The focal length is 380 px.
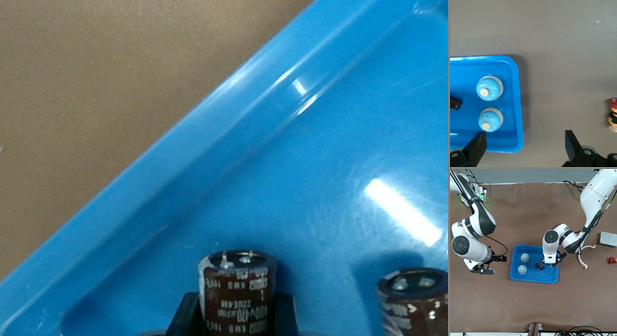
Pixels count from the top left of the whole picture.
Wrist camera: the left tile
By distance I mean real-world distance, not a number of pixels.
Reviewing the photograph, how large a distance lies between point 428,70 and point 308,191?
0.229ft

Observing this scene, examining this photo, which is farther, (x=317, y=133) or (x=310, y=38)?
(x=317, y=133)

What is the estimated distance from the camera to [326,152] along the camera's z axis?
0.155m

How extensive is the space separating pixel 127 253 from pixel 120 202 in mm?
35

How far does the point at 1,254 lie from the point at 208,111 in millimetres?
119

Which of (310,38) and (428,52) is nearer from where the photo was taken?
(310,38)

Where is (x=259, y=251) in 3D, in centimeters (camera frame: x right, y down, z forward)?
(1.5, 3.6, 16.1)

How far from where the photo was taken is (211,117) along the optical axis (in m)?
0.131

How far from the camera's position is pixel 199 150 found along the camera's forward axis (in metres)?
0.134

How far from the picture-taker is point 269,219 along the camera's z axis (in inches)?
6.30

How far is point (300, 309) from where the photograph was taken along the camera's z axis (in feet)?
0.530

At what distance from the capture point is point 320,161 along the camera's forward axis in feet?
0.512

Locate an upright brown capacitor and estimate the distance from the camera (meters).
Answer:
(239, 323), 0.137 meters

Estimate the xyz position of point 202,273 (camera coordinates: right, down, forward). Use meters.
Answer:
(-0.008, 0.039, 0.142)

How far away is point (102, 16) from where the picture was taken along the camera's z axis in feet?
0.540

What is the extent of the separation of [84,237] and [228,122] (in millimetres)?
66

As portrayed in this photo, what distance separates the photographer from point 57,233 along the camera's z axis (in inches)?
5.53
